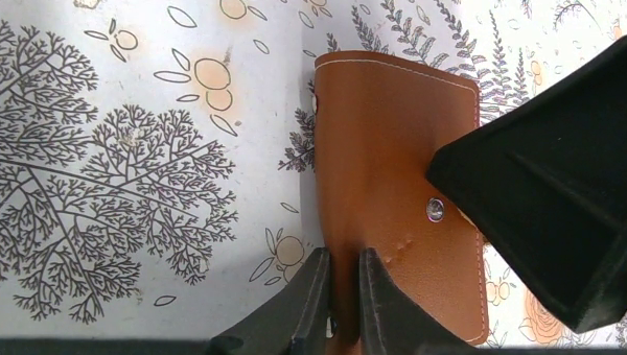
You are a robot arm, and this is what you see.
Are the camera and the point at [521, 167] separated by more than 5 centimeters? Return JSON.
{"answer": true}

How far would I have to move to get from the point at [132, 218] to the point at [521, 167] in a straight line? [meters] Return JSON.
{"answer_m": 0.108}

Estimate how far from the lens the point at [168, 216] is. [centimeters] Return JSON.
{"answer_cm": 12.9}

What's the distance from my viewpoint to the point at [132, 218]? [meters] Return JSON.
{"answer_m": 0.124}

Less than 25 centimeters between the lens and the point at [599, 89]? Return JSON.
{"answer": true}

